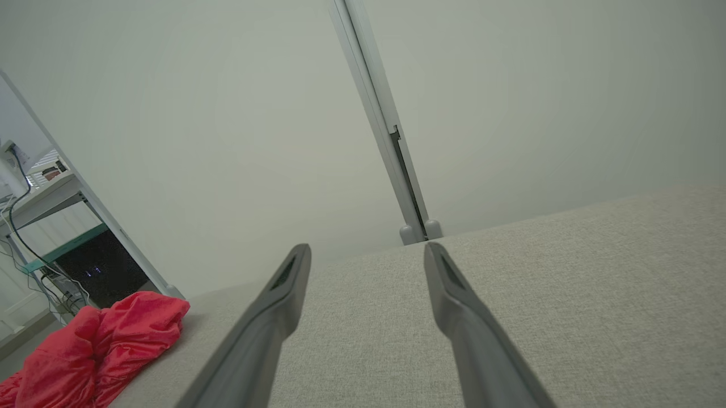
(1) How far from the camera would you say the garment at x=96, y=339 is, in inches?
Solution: Depth: 14.8 in.
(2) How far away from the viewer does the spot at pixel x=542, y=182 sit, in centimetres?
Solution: The camera is 64.2 cm from the spot at pixel x=542, y=182.
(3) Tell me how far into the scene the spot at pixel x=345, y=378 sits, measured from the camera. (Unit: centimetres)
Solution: 25.0 cm from the camera.
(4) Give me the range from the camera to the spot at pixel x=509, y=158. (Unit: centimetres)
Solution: I'd say 63.0 cm.
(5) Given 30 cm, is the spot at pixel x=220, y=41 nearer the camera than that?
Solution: no
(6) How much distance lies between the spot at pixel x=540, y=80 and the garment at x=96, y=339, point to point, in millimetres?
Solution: Straight line: 875 mm.
